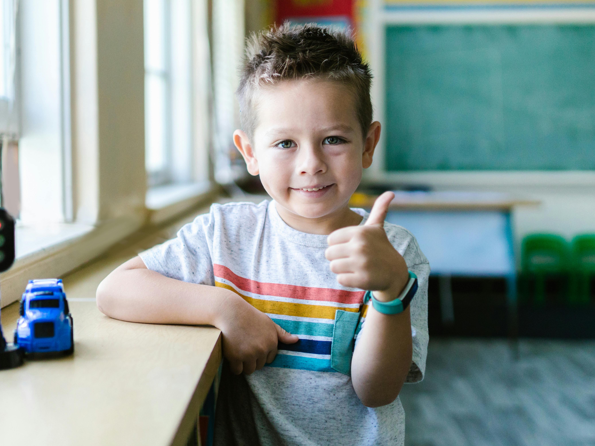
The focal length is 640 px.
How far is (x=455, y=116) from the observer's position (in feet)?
16.3

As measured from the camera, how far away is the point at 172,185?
298 centimetres

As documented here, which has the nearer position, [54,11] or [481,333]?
[54,11]

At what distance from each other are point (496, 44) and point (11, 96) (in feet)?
14.0

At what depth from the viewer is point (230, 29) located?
13.0 ft

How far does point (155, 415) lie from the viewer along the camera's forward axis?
0.58m

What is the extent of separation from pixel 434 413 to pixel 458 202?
133cm

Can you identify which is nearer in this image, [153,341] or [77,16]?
[153,341]

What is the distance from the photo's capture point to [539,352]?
141 inches

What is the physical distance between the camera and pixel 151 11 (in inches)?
103

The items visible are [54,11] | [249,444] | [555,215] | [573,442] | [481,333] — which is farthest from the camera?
[555,215]

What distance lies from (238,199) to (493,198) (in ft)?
4.99

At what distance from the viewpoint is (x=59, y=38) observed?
136 cm

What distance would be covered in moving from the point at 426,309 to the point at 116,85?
96 centimetres

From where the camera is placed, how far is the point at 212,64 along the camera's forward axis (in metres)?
3.27

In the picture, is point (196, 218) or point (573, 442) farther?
point (573, 442)

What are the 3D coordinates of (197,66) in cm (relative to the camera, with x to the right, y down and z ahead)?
(-47, -74, 302)

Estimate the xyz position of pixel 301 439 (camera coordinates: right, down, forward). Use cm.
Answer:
(1, 31, 94)

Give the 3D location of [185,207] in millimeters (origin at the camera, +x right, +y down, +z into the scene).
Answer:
(-434, -59, 2491)

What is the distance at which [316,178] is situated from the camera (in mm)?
936

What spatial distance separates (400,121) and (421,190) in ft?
2.28

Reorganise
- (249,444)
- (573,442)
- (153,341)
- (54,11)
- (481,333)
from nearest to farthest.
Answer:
(153,341) < (249,444) < (54,11) < (573,442) < (481,333)

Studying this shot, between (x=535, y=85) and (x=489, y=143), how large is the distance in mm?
558
